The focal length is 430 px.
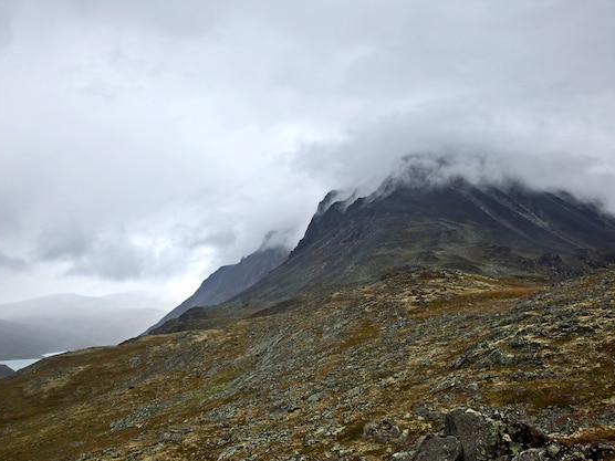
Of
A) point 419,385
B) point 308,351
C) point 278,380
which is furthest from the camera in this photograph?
point 308,351

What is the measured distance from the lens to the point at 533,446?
1854 cm

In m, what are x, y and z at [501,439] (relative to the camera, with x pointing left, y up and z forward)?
(-8.45, -9.13, 18.75)

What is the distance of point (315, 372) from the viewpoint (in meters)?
57.7

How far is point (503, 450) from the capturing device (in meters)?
18.5

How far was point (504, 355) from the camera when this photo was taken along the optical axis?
3836 cm

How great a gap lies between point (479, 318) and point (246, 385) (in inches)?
1390

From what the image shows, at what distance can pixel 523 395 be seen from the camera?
3057cm

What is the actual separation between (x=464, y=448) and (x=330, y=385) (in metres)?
30.8

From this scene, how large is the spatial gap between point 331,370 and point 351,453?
87.6 ft

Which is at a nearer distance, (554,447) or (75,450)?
(554,447)

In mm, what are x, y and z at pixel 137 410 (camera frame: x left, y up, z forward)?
(28381, -30164, 70314)

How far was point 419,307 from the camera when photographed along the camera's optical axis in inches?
3125

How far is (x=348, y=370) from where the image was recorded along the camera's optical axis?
5206 centimetres

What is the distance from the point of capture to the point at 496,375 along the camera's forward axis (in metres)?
35.3

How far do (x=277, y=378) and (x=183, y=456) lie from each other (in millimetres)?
24112

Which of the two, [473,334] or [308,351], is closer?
[473,334]

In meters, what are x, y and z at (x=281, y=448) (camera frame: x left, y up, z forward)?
(2.03, -16.92, 32.91)

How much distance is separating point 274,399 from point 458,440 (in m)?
34.8

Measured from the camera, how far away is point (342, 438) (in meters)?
32.1

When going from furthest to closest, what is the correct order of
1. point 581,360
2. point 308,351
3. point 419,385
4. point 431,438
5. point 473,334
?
1. point 308,351
2. point 473,334
3. point 419,385
4. point 581,360
5. point 431,438

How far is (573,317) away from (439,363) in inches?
534

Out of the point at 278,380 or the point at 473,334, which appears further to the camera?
the point at 278,380
